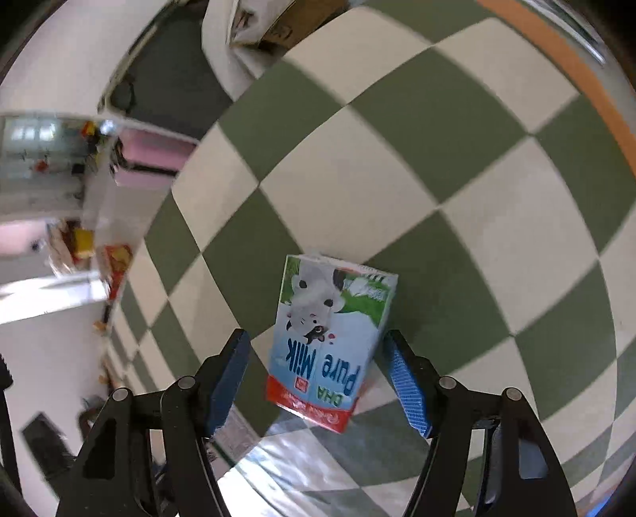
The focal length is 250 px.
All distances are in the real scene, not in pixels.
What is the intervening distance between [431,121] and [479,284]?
87 mm

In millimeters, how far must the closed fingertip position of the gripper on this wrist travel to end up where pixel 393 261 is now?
57

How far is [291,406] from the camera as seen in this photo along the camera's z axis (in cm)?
12.8

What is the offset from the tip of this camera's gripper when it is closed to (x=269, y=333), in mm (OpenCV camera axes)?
(-32, 5, 29)

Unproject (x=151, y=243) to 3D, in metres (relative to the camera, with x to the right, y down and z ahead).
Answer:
(-0.174, -0.029, 0.217)

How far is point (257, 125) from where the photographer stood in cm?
14.4

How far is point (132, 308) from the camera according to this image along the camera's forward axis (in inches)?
10.38

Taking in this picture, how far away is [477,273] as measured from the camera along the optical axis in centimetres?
10.2

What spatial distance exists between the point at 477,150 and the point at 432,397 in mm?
113

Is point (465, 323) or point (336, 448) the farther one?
point (336, 448)

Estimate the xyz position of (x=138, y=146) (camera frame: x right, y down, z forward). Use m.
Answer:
(-0.749, -0.526, 0.737)

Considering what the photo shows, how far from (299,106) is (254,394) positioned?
21.0cm

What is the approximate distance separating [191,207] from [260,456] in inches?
9.54

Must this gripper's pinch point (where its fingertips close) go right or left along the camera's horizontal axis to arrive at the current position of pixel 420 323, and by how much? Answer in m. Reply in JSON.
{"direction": "right", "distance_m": 0.053}

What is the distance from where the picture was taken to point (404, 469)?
128 millimetres

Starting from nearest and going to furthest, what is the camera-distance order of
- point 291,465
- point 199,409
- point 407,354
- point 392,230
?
point 199,409 < point 407,354 < point 392,230 < point 291,465

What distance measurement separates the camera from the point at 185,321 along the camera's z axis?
0.665ft

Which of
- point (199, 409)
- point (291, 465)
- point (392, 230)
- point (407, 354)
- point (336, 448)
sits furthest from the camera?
point (291, 465)

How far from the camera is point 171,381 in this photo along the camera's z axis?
23.9 cm

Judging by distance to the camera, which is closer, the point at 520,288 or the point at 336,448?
the point at 520,288

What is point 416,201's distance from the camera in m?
0.11

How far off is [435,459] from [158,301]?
10.54 inches

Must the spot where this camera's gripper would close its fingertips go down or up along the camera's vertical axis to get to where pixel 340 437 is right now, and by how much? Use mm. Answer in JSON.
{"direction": "down", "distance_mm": 83}

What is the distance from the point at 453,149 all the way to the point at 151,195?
1.90 meters

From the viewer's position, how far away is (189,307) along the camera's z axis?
195mm

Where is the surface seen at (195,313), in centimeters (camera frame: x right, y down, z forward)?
(-10.4, 3.7, 19.3)

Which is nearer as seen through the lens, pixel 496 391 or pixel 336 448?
pixel 496 391
